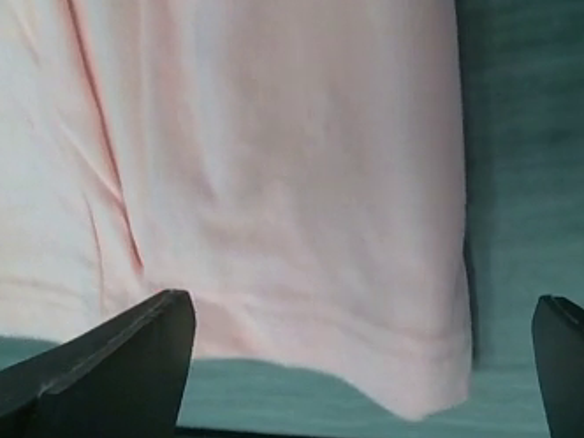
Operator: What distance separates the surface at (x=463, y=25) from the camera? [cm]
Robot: It's about 15.3 cm away.
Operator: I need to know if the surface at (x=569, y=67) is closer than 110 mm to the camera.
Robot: no
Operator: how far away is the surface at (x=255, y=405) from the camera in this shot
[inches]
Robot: About 9.9 in.
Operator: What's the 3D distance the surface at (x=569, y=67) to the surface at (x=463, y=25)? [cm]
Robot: I'd say 2.5 cm.
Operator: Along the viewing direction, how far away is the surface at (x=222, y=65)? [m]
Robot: Roughly 0.186 m.
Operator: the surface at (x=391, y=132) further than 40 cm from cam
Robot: no
